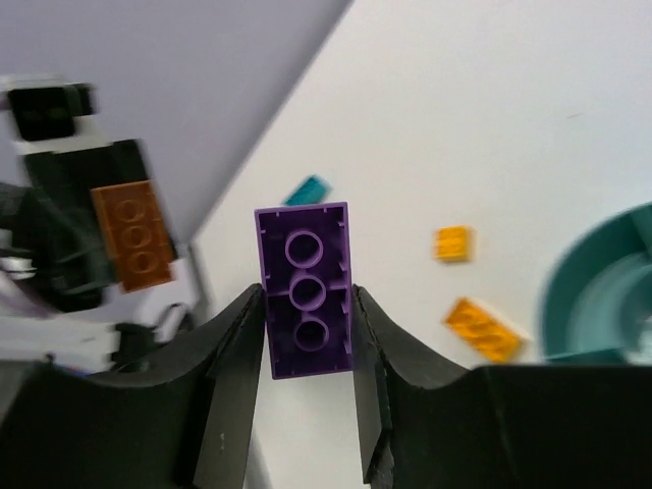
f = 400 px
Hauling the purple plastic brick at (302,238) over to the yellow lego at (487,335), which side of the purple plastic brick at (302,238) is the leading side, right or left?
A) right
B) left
A) right
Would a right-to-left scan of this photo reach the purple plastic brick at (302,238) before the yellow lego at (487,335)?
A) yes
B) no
B) no
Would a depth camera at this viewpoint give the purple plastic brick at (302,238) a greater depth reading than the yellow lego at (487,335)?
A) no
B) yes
A) no
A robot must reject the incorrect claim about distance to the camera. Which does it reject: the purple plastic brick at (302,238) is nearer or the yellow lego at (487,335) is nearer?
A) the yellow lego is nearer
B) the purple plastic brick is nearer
A) the yellow lego is nearer
